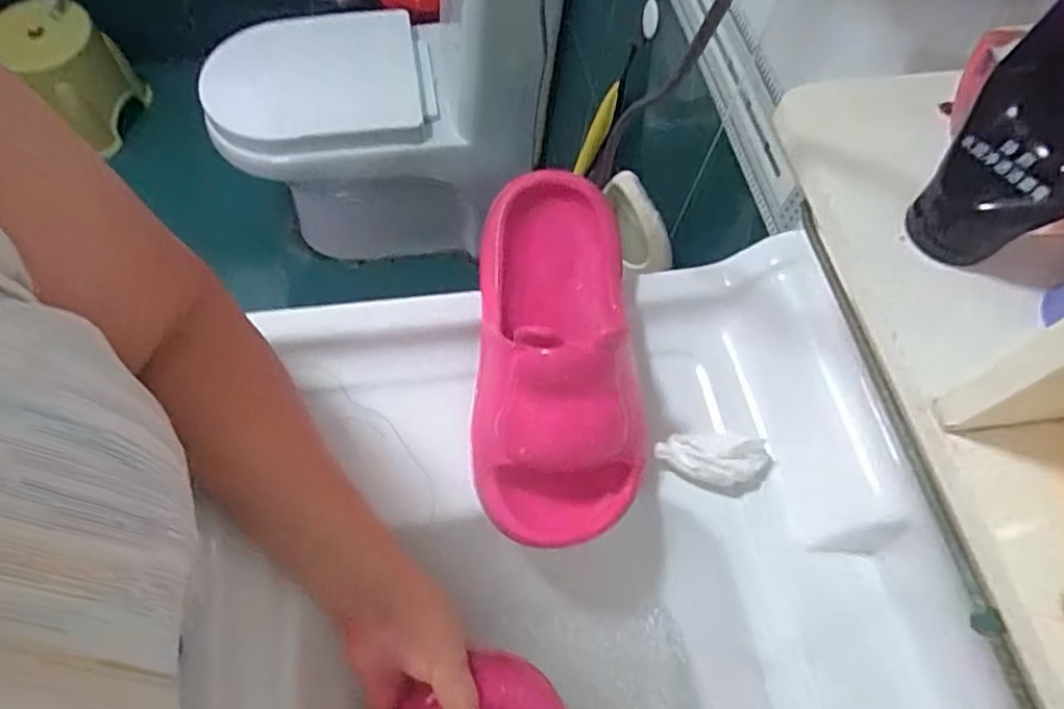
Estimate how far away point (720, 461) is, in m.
0.429
